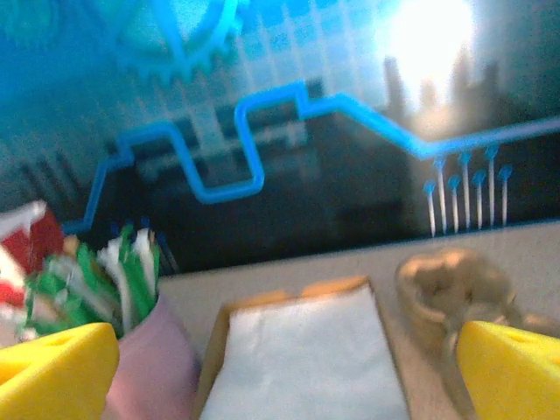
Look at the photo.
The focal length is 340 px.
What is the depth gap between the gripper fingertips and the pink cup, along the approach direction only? about 6.7 in
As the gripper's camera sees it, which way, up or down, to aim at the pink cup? down
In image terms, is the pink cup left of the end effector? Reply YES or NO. YES
